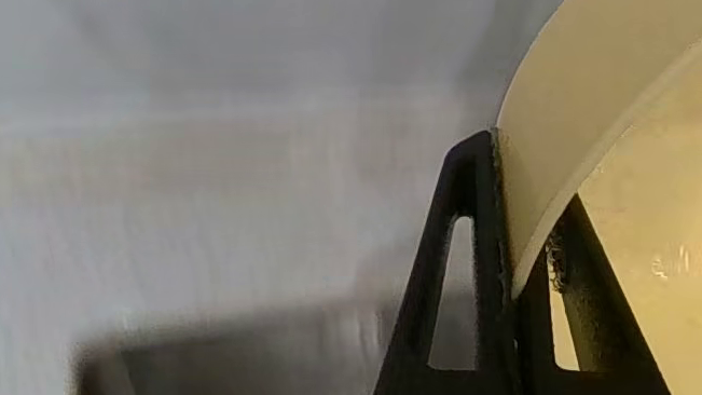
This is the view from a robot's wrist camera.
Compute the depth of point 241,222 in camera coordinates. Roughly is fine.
It's about 15 in away.
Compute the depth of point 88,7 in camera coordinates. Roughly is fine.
It's about 13 in away.
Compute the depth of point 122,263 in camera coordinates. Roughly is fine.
It's about 14 in away.
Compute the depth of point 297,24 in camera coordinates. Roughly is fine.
It's about 14 in away.
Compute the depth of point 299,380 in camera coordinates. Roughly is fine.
It's about 14 in away.
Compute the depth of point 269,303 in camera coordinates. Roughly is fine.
It's about 14 in away.
